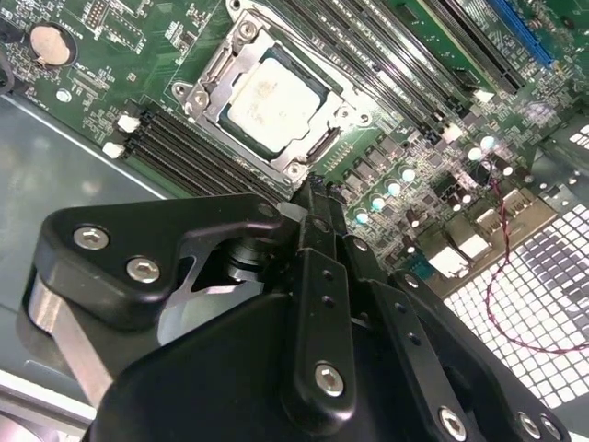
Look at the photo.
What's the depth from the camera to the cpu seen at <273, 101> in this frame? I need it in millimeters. It's roughly 206 mm from the lens.
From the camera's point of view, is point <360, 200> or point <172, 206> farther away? I'd go with point <360, 200>.
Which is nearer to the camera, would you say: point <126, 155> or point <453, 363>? Looks like point <453, 363>.
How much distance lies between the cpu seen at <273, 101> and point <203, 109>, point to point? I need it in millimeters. approx 42 mm
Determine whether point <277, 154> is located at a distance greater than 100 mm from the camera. yes
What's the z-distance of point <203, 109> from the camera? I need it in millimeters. Maybe 212 mm.
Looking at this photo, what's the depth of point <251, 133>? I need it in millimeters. Close to 216 mm.
